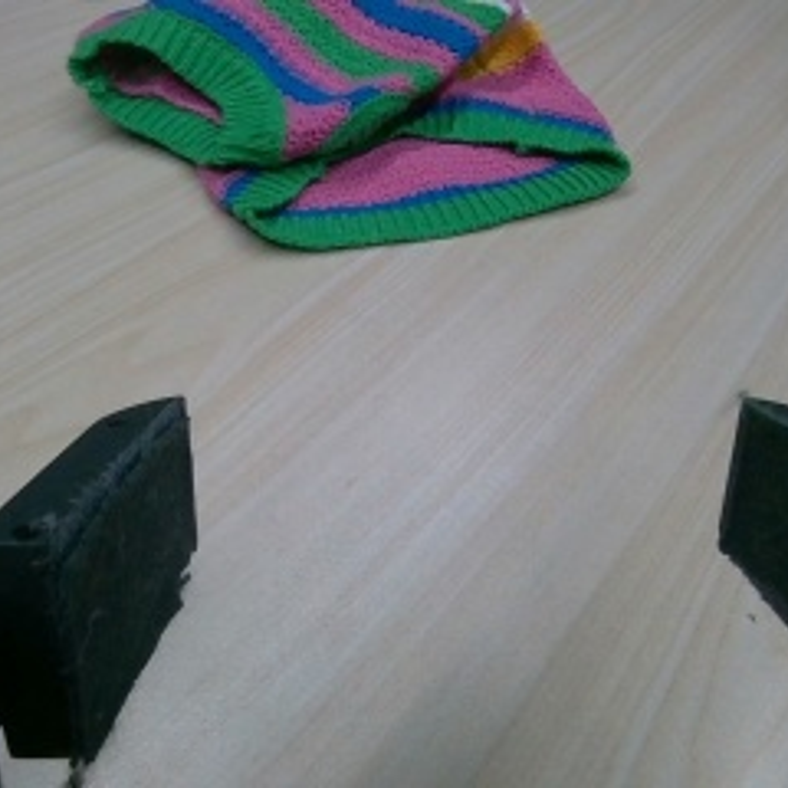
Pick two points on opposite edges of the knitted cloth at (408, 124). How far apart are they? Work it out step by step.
Physical size: about 19.9 cm
Edges: (123, 124), (605, 124)
Apparent size = 605 - 123 = 482 px
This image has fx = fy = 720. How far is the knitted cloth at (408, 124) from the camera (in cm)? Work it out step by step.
Distance = focal length * physical size / apparent size = 720 * 19.9 / 482 = 29.7 cm
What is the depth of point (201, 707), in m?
0.151
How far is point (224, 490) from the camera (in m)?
0.187
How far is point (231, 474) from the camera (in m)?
0.191
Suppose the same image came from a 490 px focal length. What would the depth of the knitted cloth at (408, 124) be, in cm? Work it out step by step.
Distance = focal length * physical size / apparent size = 490 * 19.9 / 482 = 20.2 cm
